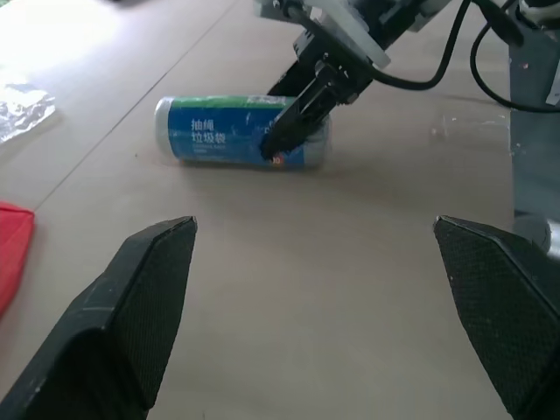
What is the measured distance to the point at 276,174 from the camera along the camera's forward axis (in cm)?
29.8

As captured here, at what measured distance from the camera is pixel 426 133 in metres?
0.316

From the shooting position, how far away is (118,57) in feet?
1.457

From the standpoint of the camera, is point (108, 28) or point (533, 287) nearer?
point (533, 287)

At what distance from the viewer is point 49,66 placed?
44.0cm

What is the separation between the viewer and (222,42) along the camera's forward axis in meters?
0.454

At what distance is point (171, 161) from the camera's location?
317 mm

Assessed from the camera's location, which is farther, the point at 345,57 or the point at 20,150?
the point at 20,150

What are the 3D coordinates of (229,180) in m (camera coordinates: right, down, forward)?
(-0.043, -0.026, 0.298)

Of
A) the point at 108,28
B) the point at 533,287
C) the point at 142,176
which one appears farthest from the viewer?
the point at 108,28

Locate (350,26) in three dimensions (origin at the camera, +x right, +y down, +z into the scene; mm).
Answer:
(45, -118, 218)

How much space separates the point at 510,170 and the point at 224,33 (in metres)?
0.386

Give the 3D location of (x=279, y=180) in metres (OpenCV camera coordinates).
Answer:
(0.000, -0.026, 0.294)

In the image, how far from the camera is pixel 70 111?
377 millimetres

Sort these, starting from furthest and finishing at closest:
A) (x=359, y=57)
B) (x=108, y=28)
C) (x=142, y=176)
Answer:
1. (x=108, y=28)
2. (x=142, y=176)
3. (x=359, y=57)

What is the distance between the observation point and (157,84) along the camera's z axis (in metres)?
0.401

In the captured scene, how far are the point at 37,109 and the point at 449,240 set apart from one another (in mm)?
447

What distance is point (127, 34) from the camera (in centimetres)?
48.4

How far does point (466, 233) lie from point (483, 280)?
0.039 ft

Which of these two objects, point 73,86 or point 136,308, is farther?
point 73,86

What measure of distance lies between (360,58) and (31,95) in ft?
1.263

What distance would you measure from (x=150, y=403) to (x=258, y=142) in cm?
23.1

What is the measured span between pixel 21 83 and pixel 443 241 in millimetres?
512
